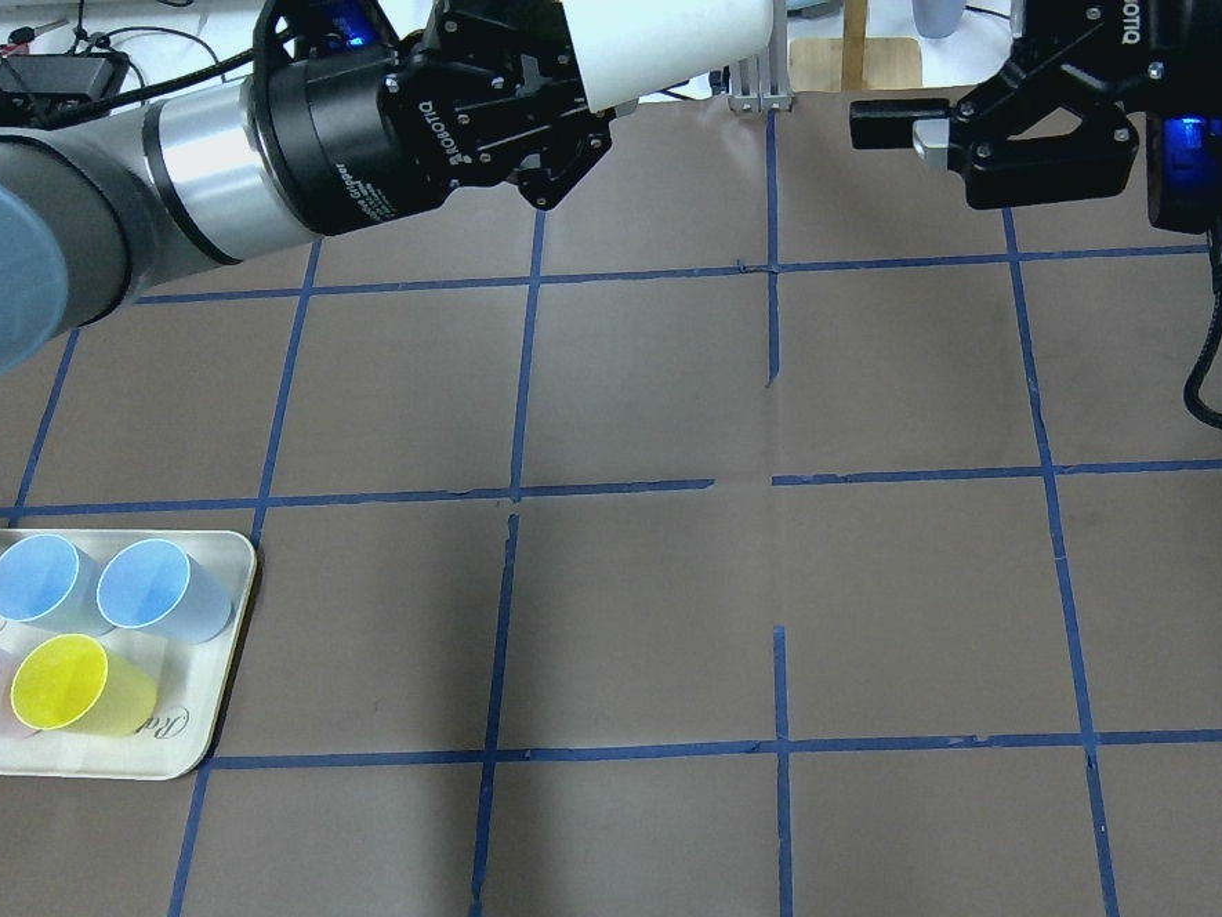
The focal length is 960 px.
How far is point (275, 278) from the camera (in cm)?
100.8
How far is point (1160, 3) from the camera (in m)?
0.350
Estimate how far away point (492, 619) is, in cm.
84.1
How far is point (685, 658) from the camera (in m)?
0.820
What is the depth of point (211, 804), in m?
0.791
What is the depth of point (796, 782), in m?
0.770
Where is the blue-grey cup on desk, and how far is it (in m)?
(936, 18), 1.190 m
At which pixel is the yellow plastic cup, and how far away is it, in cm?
(65, 682), 80.6 cm
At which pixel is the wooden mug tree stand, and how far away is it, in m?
(856, 61), 1.169 m
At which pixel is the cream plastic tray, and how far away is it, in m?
(84, 655), 0.799 m
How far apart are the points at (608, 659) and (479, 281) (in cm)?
43.0
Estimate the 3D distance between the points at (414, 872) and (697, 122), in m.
0.798
